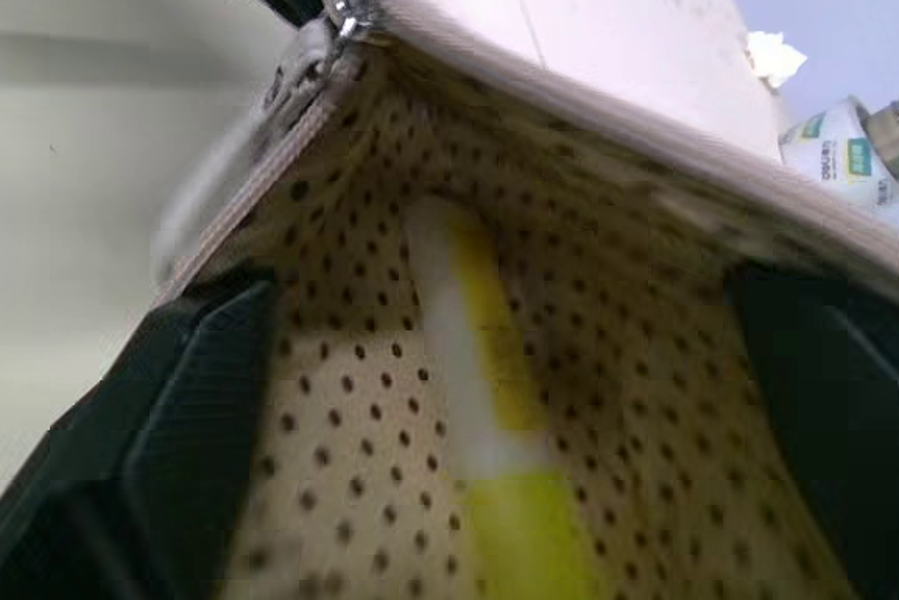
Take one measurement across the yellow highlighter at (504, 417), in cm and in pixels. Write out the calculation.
True size ≈ 2.0 cm
Endpoints: (449, 430), (540, 410)
Size in the image = sqrt((540 - 449)^2 + (430 - 410)^2) = 93 px
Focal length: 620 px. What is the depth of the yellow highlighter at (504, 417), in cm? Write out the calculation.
Depth = focal length * true size / size in the image = 620 * 2.0 / 93 = 13.3 cm
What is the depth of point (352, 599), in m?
0.102
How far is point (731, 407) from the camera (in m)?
0.100
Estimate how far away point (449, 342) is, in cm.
13.5
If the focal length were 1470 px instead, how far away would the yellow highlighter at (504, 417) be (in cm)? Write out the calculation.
Depth = focal length * true size / size in the image = 1470 * 2.0 / 93 = 31.6 cm
